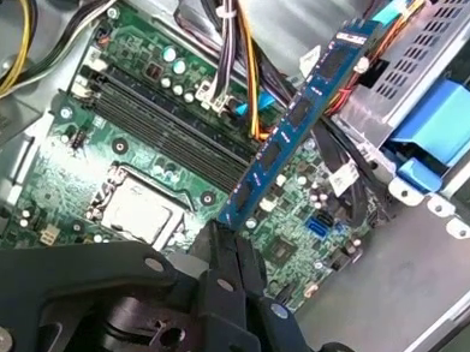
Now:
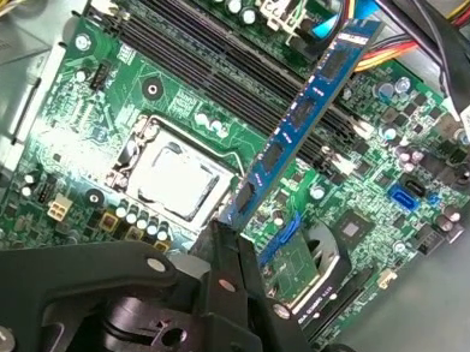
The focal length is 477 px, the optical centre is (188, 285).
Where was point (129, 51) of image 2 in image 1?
[101, 119]
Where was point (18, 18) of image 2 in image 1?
[17, 94]
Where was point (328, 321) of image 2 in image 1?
hidden
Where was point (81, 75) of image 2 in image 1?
[65, 137]
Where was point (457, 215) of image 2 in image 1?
[358, 241]
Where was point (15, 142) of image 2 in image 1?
[14, 184]
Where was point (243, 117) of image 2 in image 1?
[189, 167]
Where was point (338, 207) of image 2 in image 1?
[268, 234]
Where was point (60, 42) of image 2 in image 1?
[49, 111]
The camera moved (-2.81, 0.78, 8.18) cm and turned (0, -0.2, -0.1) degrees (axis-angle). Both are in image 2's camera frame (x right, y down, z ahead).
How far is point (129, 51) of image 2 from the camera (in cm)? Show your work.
In image 1: (101, 119)
Lens distortion: small
Without the rotation = (101, 119) rotated by (0, 0.2, 0.1) degrees = (103, 119)
Shift in y = 119 − 51 = 68 px
Pixels from centre = 119 − 285 = -166 px
Depth = (focal length × move down − pixels from centre × move ahead) ÷ shift = (477 × 0.78 − (-166) × 8.18) ÷ 68 = (372.06 − (-1357.88)) ÷ 68 = 1729.94 ÷ 68 = 25.4 cm
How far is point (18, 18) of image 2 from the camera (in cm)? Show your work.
In image 1: (17, 94)
Lens distortion: small
Without the rotation = (17, 94) rotated by (0, 0.2, 0.1) degrees = (19, 94)
Shift in y = 94 − 18 = 76 px
Pixels from centre = 94 − 285 = -191 px
Depth = (focal length × move down − pixels from centre × move ahead) ÷ shift = (477 × 0.78 − (-191) × 8.18) ÷ 76 = (372.06 − (-1562.38)) ÷ 76 = 1934.44 ÷ 76 = 25.5 cm
